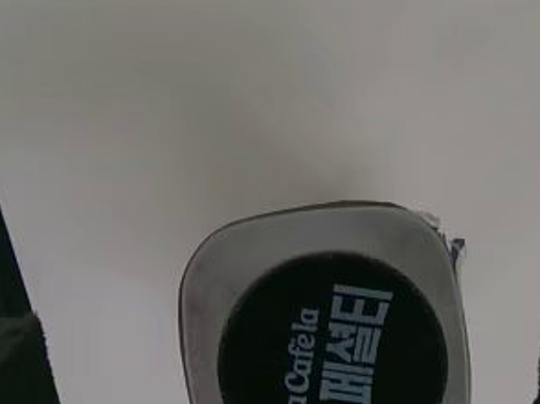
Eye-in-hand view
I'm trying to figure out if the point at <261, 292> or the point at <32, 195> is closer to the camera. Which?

point at <261, 292>

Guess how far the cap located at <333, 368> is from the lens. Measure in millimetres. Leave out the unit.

117

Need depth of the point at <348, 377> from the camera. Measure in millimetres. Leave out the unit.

117

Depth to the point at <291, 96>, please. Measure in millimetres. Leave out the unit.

294

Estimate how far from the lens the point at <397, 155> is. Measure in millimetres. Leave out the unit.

288

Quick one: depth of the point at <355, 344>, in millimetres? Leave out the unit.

118

